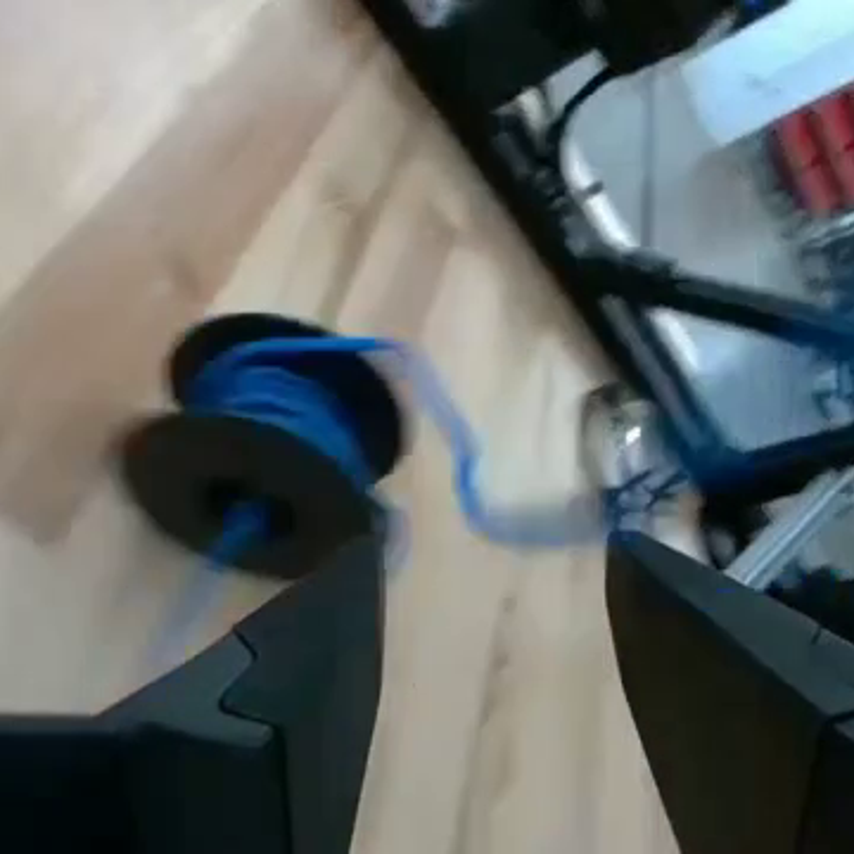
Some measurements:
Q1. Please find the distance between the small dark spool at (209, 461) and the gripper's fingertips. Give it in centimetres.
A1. 9.8 cm.

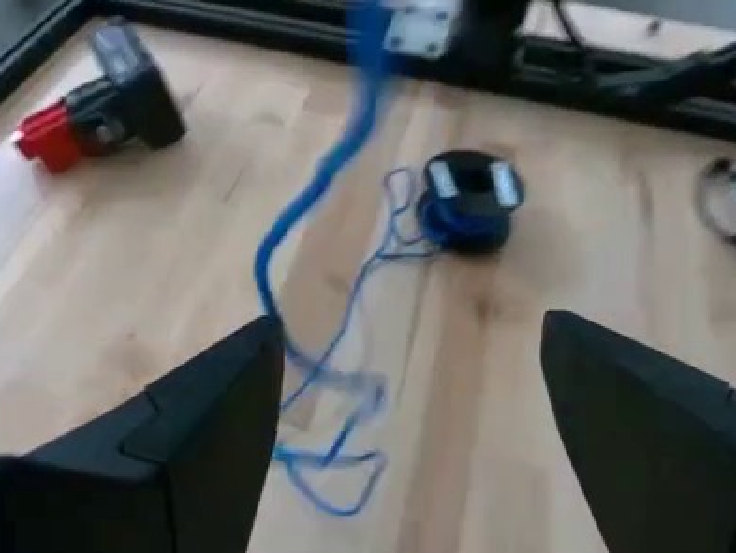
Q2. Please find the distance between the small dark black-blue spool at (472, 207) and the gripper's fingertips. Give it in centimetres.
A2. 28.3 cm.

